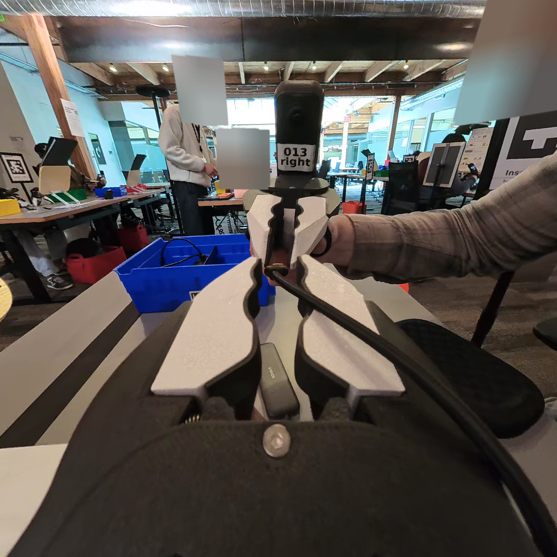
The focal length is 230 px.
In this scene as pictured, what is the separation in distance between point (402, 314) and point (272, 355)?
0.266 metres

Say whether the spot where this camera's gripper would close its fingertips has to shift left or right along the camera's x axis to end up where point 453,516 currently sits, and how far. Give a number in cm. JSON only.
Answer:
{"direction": "right", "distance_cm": 2.9}

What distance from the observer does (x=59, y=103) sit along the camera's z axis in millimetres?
3191

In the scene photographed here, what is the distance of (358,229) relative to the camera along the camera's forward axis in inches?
12.91

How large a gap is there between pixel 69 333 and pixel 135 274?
0.529ft

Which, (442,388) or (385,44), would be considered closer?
(442,388)

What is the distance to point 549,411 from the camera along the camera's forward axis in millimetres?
331

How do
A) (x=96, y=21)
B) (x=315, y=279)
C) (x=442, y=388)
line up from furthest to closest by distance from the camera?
(x=96, y=21) > (x=315, y=279) > (x=442, y=388)

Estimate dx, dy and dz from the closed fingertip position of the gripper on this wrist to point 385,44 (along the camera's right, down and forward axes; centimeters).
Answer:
(157.3, -341.5, 327.9)

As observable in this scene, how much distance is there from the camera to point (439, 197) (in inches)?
82.65

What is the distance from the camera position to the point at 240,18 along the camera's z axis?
312.9 centimetres

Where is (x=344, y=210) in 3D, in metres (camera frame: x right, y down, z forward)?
(1.317, -1.346, 4.644)

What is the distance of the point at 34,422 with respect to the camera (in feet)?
0.905

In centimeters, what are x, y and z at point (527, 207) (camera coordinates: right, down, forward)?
(32.7, -9.3, 30.7)

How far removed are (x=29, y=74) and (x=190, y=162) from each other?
6272 millimetres

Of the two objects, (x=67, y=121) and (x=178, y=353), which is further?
(x=67, y=121)

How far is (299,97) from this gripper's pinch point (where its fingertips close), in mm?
160

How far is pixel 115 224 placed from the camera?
9.912 feet

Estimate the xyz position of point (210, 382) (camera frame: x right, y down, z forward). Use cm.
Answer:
(-1.9, 2.9, 6.4)

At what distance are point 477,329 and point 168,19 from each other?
4767 mm

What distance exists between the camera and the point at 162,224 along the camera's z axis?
4.132 meters

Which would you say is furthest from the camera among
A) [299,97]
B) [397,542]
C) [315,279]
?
[299,97]

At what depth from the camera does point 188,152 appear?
174.1 centimetres

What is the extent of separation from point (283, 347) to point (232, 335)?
1.024 feet

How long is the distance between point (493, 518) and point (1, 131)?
25.975 ft

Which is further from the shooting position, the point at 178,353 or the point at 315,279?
the point at 315,279

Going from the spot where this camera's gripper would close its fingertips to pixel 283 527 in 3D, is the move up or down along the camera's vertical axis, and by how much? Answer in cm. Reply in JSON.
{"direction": "down", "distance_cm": 5.2}
